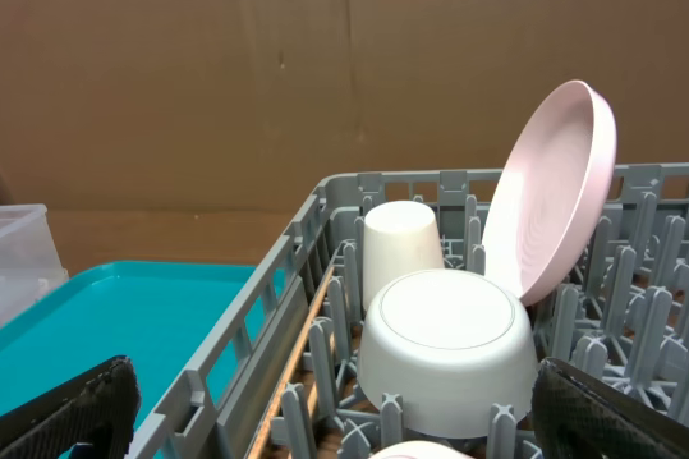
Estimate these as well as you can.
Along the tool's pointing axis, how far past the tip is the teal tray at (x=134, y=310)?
About 12.2 inches
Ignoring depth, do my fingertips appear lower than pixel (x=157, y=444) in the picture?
No
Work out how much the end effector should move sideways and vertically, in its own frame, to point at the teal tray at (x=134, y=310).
Left: 8.9 inches / down: 8.1 inches
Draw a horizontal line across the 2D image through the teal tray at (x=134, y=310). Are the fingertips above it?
No
